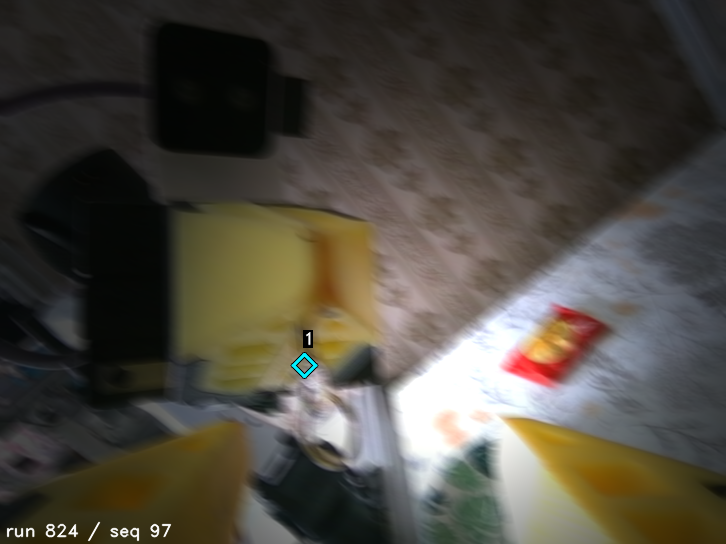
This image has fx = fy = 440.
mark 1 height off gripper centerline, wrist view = 12 millimetres up.
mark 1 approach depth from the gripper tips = 10 millimetres.
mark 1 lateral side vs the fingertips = Left.
